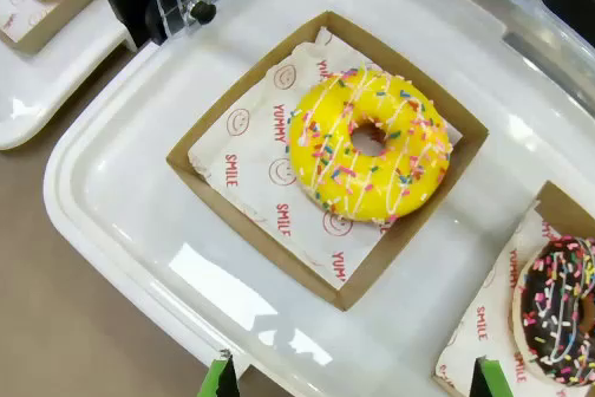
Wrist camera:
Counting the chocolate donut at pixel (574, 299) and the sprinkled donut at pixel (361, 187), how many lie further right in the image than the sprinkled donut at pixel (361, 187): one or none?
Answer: one
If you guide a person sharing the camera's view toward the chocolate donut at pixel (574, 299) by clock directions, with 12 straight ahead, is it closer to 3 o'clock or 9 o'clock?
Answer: 3 o'clock
